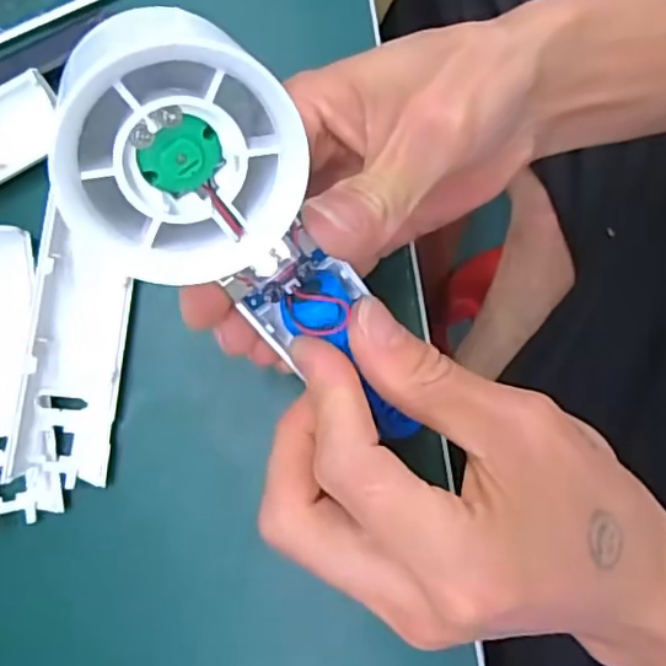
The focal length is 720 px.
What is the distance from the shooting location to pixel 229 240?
178 millimetres

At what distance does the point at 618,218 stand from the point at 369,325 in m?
0.338

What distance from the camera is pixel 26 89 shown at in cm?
27.0

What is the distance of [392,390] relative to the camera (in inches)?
8.24

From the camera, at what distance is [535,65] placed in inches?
9.07

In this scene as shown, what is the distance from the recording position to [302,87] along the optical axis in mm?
224

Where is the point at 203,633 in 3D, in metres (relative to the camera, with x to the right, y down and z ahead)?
(-0.048, 0.109, 0.273)

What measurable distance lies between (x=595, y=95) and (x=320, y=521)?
183mm

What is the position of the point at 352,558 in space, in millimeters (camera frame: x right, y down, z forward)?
(5, 60, 198)

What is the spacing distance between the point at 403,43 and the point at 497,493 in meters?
0.144

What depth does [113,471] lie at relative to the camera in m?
0.266

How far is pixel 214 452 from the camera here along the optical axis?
270mm

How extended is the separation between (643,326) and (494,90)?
293mm

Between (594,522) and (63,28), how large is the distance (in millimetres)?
263

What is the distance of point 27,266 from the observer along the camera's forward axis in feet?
0.876

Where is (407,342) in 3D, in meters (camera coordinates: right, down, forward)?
(0.022, 0.002, 0.214)

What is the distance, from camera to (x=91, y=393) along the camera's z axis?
26.4 cm
